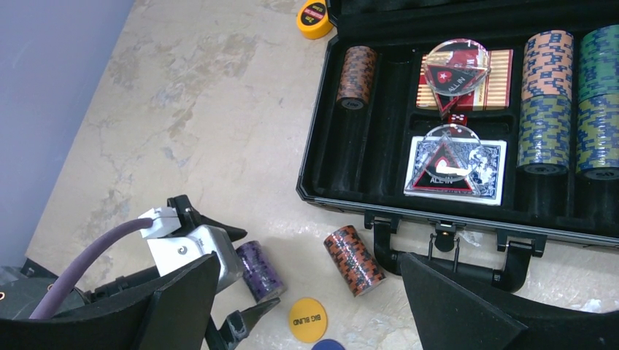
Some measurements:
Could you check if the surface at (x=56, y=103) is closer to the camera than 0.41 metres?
No
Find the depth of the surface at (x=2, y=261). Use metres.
~0.61 metres
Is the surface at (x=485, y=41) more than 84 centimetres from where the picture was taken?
No
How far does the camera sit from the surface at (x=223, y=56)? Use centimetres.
~54 centimetres
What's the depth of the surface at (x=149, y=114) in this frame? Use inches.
~23 inches
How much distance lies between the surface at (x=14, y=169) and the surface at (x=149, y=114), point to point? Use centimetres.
~29 centimetres
